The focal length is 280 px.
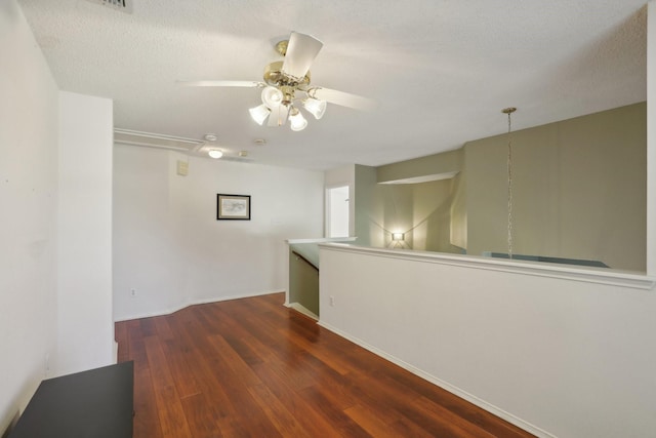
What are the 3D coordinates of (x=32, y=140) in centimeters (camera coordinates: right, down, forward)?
(-172, -46, 161)

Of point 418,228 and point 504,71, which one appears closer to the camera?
point 504,71

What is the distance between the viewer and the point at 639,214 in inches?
95.7

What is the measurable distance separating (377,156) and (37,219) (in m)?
3.99

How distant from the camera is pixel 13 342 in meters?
1.36

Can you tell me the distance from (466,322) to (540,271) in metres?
0.67

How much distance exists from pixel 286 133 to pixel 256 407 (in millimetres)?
2779

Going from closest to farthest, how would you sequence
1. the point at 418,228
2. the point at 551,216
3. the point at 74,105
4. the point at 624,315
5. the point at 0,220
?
the point at 0,220, the point at 624,315, the point at 74,105, the point at 551,216, the point at 418,228

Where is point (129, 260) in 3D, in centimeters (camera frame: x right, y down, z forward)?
(-272, 56, 380)

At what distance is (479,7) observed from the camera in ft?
4.42

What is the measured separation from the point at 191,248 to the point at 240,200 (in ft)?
3.72

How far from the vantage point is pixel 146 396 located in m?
2.17

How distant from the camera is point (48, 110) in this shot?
1941 mm

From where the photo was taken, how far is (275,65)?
1.67 m

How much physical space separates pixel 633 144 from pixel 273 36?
10.5 feet

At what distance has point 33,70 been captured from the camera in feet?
5.28

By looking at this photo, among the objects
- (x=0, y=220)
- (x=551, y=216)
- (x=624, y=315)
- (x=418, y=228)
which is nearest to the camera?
(x=0, y=220)

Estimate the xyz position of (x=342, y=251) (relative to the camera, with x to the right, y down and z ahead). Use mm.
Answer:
(179, 394, 3334)

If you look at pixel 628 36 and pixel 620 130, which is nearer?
pixel 628 36

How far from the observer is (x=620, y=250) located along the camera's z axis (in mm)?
2523

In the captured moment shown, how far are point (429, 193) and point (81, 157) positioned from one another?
547 centimetres

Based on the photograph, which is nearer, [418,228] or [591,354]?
[591,354]

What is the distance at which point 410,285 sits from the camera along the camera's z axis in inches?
100
